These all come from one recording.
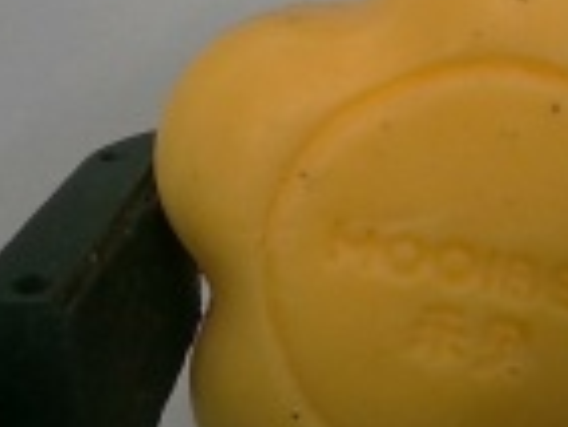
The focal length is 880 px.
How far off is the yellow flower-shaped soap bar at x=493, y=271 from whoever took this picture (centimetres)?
6.9 centimetres
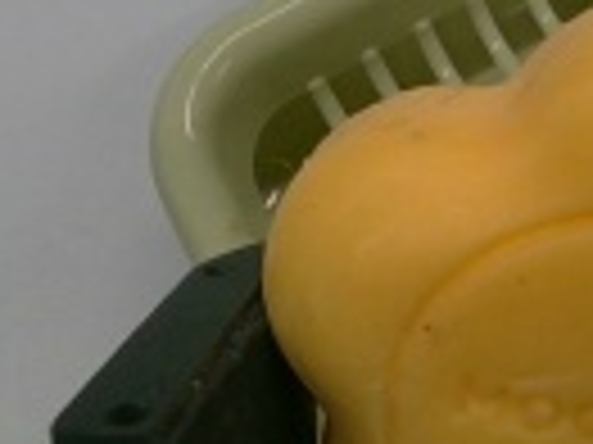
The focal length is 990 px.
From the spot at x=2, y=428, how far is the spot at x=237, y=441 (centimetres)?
9.5 centimetres
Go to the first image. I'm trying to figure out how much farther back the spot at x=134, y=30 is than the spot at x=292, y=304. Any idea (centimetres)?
8.2 centimetres
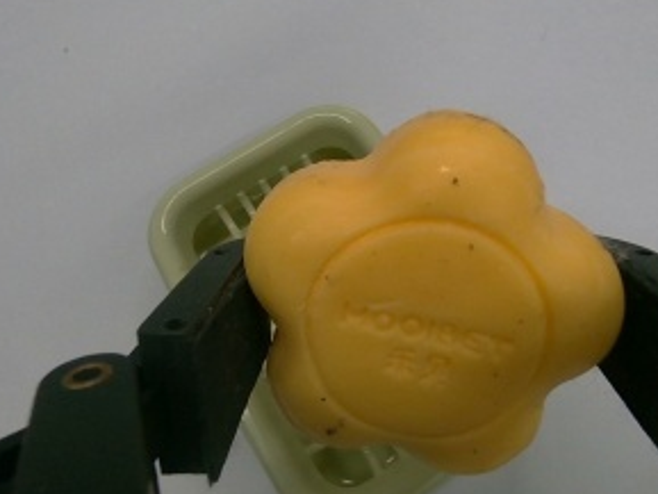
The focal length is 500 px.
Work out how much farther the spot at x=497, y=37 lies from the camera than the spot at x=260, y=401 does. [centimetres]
6.4 centimetres
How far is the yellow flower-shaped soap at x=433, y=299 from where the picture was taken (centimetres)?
6.9 centimetres
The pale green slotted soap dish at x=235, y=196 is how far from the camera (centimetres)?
17.4 centimetres
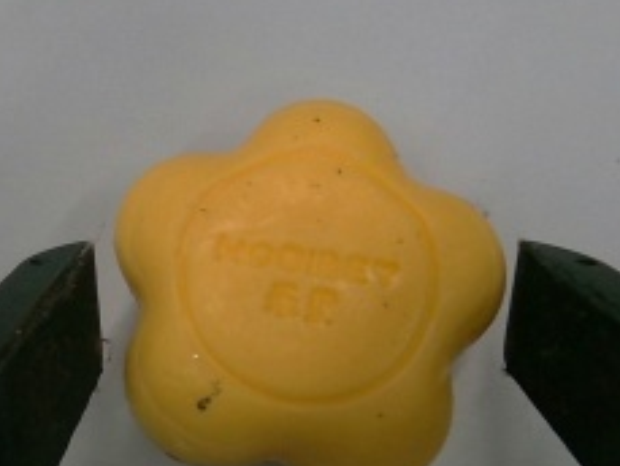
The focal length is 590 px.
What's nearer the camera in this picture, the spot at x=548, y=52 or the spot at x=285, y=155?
The spot at x=285, y=155
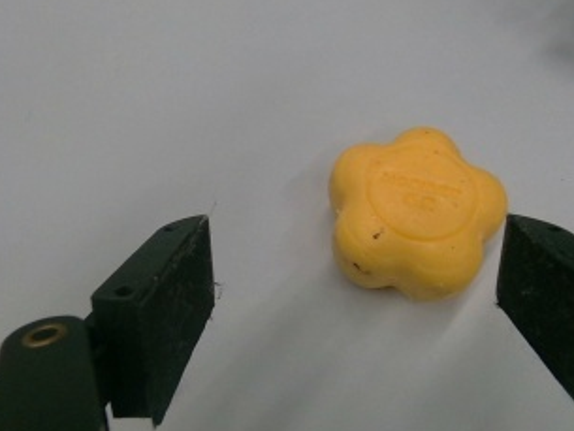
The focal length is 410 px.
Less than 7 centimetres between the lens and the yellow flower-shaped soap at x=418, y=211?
No
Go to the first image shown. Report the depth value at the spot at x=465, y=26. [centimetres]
6.6 centimetres
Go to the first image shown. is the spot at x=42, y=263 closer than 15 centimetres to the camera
Yes
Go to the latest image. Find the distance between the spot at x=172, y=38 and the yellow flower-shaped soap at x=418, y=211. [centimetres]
16.9 centimetres
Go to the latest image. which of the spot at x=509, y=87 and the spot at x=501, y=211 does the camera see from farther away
The spot at x=509, y=87
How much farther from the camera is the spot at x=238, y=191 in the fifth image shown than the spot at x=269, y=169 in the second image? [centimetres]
3.3 centimetres
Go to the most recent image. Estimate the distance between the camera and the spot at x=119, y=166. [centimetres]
18.9 centimetres
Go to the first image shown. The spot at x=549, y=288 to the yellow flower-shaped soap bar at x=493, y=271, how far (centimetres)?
0.5 centimetres
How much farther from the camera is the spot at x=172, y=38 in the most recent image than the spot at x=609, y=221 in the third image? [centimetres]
4.7 centimetres
